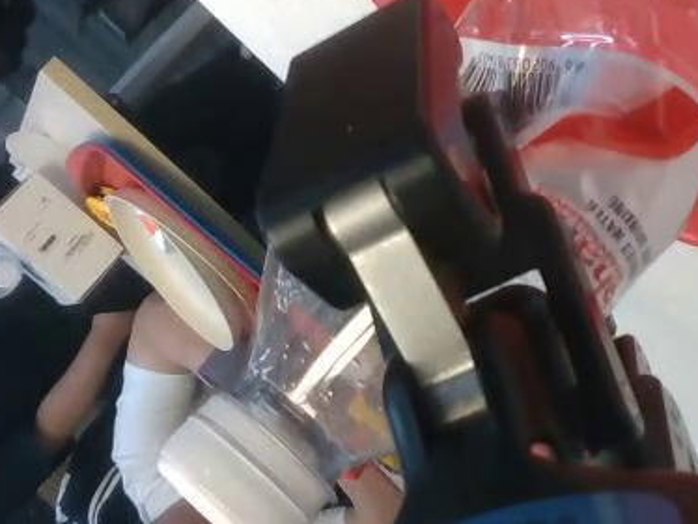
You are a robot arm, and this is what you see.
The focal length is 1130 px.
Q1. Of the spot at (687, 377) and the spot at (114, 275), which has the smaller depth?
A1. spot at (687, 377)

Q2. So how far away from us is the spot at (103, 483) in this picture (meters)? Digits only.
A2. 2.17

Q3. Give me the range from the camera to the spot at (685, 94). [meters] Digits only.
A3. 0.22

Q4. If I'm looking through this camera, how far away is the spot at (628, 56) (meters)? Digits only.
A4. 0.22

